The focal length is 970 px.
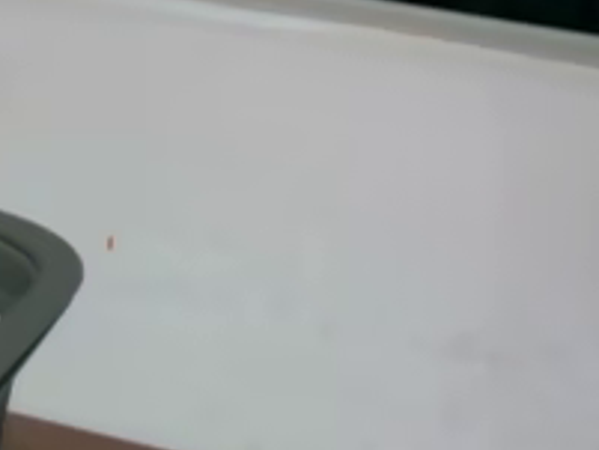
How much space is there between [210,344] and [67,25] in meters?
0.270

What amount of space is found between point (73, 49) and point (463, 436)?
42.1 cm

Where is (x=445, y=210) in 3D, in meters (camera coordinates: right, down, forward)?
(0.102, -0.010, 0.727)

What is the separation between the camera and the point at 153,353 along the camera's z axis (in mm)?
775

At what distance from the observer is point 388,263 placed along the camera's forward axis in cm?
74.0

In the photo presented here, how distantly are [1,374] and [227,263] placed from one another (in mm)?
459

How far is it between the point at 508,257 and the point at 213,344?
0.232 metres

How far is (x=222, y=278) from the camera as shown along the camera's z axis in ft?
2.475

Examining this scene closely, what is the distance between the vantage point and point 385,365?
0.759 metres

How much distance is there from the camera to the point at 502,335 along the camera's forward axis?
0.745m

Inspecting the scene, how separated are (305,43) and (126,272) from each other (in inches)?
8.80

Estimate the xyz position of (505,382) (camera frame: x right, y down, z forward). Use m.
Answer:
(0.151, 0.120, 0.754)

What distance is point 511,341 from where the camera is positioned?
0.746m

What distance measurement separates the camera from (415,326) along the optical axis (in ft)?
2.461

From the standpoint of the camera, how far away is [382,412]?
769 millimetres

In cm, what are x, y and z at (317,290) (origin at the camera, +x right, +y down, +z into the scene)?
(1.1, 5.1, 74.9)

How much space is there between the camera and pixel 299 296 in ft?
2.467

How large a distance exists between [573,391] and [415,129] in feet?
0.754
